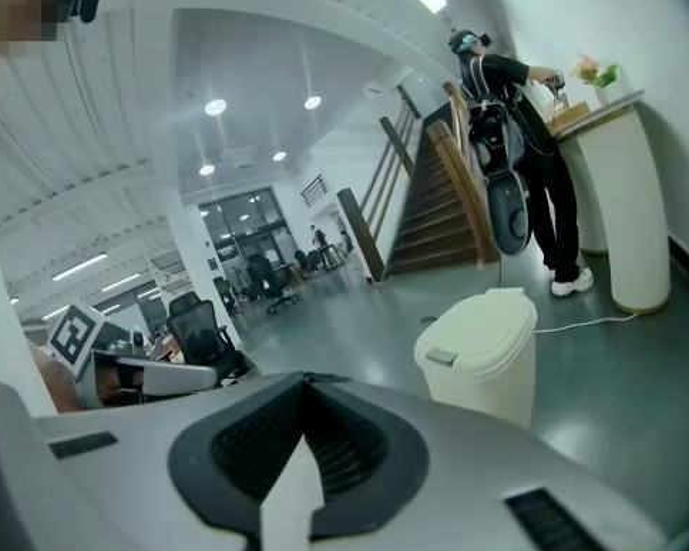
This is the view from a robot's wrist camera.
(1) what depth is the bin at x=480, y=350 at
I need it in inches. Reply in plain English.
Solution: The bin at x=480, y=350 lies at roughly 14 in from the camera.
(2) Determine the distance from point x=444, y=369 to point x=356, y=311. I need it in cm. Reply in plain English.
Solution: The actual distance between point x=444, y=369 and point x=356, y=311 is close to 187 cm.
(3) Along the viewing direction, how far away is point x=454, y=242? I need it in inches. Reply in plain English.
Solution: The camera sees point x=454, y=242 at a depth of 94 in.
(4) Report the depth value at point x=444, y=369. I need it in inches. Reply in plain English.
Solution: Point x=444, y=369 is at a depth of 16 in.
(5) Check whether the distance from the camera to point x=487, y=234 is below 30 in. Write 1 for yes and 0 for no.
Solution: 0
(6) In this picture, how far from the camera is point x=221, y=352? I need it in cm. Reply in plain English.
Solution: The depth of point x=221, y=352 is 190 cm.
